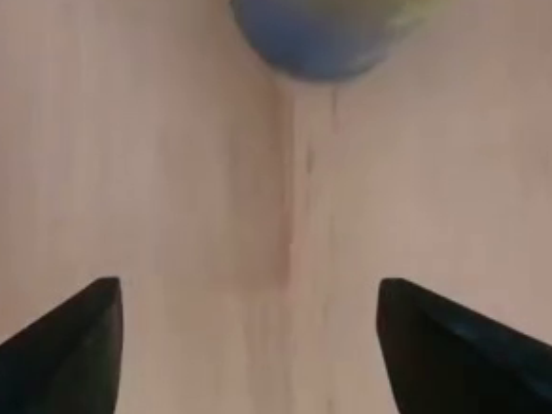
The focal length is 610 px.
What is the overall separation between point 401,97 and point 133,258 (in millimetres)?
118

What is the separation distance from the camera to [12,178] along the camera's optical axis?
0.678 ft

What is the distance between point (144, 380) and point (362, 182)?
107mm

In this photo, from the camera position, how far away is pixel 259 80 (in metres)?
0.228

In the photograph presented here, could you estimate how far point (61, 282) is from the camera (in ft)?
0.682

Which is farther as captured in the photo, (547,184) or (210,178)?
(547,184)

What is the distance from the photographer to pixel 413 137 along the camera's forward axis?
23.9 centimetres

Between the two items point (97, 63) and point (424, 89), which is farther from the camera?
point (424, 89)

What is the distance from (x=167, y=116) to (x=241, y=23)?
0.142 feet

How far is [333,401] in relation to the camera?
226 millimetres

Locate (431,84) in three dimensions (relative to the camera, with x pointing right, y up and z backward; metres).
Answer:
(0.059, 0.047, -0.242)

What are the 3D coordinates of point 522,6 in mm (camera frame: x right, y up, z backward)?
(96, 79, -252)

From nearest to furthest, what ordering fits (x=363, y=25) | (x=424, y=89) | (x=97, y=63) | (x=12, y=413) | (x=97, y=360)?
(x=12, y=413) → (x=97, y=360) → (x=363, y=25) → (x=97, y=63) → (x=424, y=89)

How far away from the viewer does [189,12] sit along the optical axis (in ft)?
0.734

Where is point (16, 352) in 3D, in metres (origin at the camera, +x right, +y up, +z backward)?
(-0.032, -0.018, -0.072)

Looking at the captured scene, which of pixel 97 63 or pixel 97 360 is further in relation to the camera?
pixel 97 63

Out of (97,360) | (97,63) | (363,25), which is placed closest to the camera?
(97,360)

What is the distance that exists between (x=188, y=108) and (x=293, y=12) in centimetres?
5.8

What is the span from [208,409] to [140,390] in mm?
25

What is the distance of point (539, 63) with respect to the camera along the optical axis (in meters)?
0.252

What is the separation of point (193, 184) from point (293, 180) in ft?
0.122

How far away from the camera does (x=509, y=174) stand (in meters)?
0.246

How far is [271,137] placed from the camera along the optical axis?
227mm
